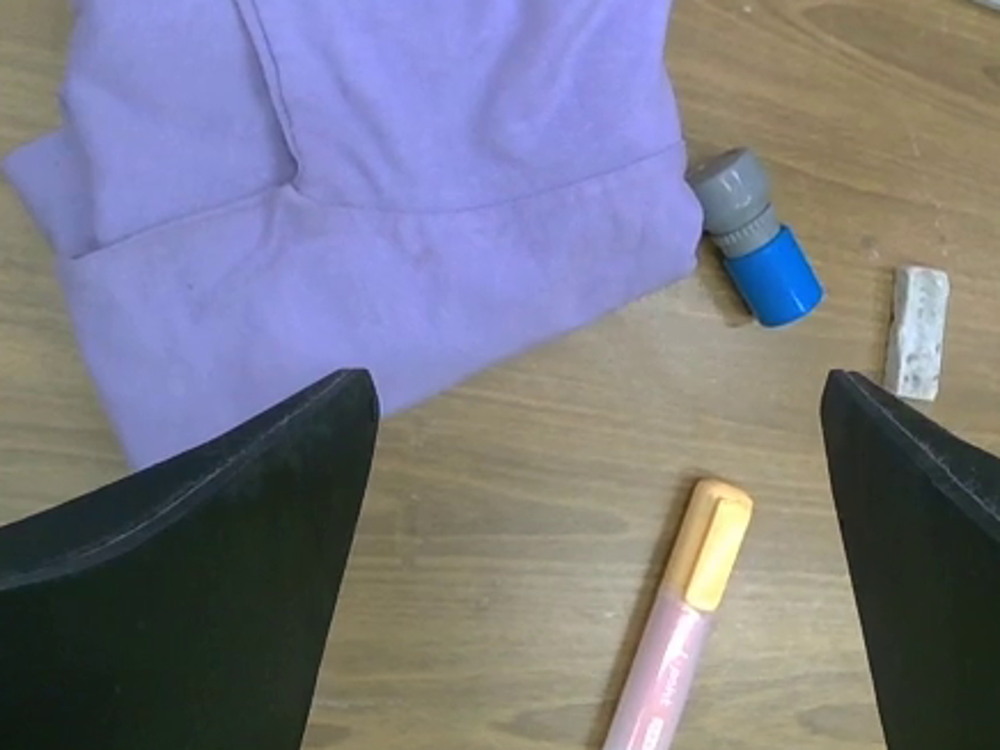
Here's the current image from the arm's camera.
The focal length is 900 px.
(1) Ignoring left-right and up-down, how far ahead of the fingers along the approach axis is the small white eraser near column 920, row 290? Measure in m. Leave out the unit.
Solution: 0.153
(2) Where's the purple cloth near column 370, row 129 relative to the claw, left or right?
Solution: left
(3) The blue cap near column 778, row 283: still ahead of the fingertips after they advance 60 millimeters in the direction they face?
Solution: yes
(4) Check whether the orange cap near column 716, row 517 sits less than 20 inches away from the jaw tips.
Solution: yes
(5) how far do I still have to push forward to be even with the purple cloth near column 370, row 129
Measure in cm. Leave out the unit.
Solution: 12.7
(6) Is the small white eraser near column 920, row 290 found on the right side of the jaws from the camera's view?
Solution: yes
